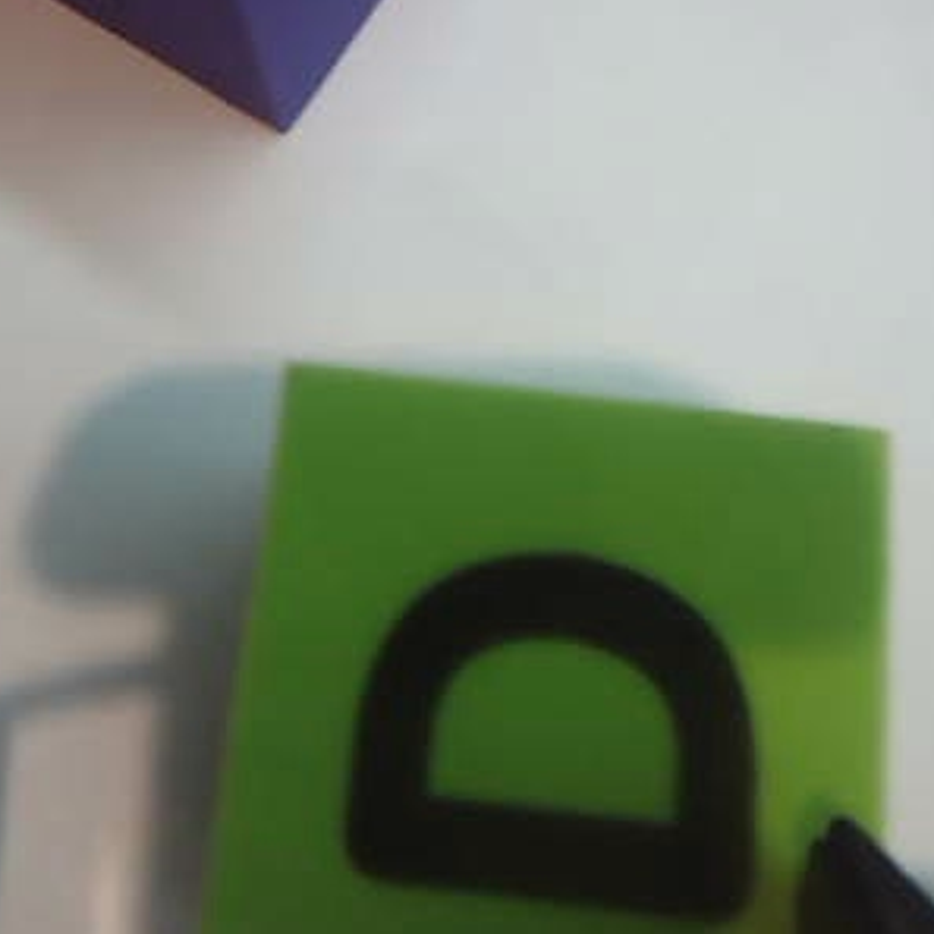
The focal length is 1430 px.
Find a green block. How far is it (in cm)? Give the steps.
Location: (561, 900)
Edges: (238, 690), (881, 765)
Size in the image = sqrt((881 - 238)^2 + (765 - 690)^2) = 647 px
Actual size: about 5.1 cm
Depth = focal length * actual size / size in the image = 1430 * 5.1 / 647 = 11.3 cm
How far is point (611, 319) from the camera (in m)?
0.17
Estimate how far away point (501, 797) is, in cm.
11.1
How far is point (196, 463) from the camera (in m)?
0.17
